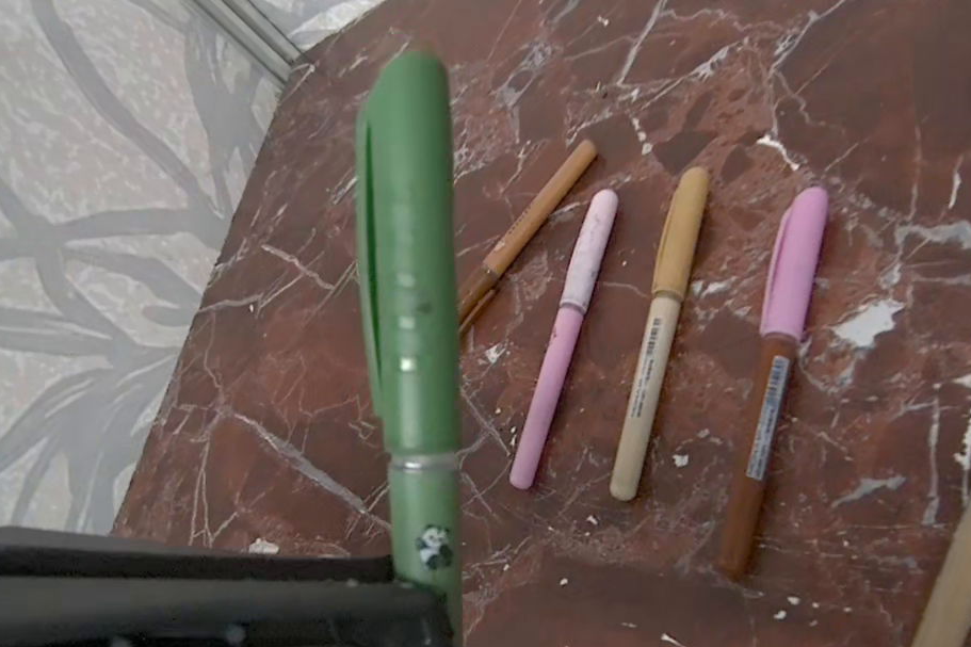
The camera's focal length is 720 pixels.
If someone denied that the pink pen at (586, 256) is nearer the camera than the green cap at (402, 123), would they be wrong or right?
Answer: right
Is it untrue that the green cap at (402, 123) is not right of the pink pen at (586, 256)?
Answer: no
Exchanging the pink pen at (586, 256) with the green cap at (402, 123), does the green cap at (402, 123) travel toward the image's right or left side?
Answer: right
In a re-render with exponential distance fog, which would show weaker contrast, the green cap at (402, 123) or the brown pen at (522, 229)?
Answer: the brown pen
